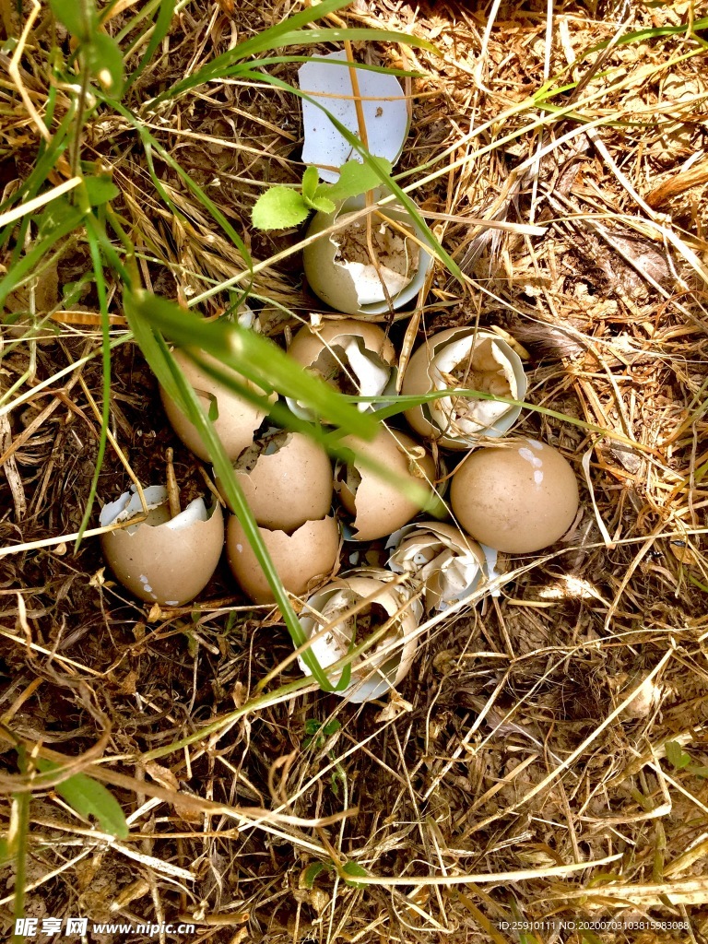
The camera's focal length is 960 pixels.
Input: What is the depth value of the white eggshell fragment at x=345, y=111?
Output: 28.9 centimetres
Input: What width must the gripper clear to close on the white eggshell fragment at x=345, y=111?
Output: 3.3 centimetres
Input: What does the intact brown egg at x=515, y=496 measure across?
Output: 3.3 centimetres
Input: I'd like to know the width of the cracked egg shell at x=354, y=265.
Output: 3.6 centimetres
Input: Hey, how wide's the empty egg shell half at x=360, y=628?
Output: 3.6 centimetres
